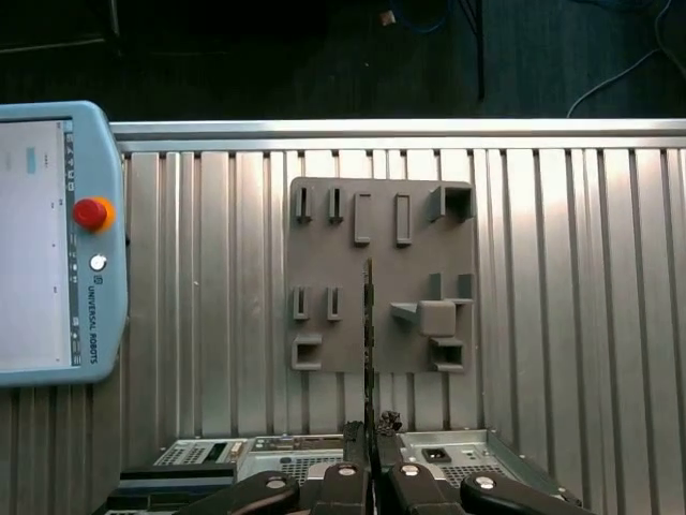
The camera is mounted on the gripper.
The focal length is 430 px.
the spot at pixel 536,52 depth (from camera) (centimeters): 137
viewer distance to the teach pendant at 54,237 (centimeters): 44
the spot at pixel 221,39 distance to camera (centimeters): 134
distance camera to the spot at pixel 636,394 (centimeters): 48
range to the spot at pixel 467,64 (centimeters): 136
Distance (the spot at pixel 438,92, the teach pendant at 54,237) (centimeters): 121
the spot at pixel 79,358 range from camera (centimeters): 43
